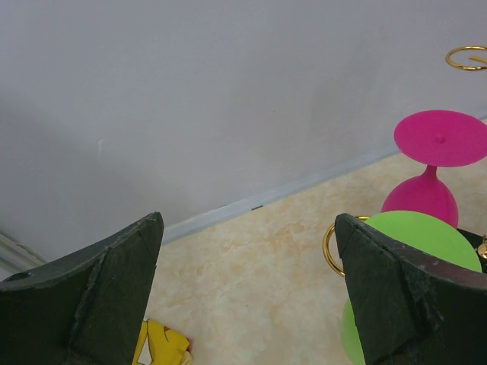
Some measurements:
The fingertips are 371 mm off the counter.
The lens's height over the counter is 490 mm.
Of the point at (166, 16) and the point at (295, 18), the point at (295, 18) is lower.
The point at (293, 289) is 0 mm above the counter.
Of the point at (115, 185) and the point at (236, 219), the point at (236, 219) is lower.
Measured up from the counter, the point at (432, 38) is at 214 mm.
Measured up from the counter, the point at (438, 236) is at 307 mm.
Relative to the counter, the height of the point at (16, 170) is 260 mm.
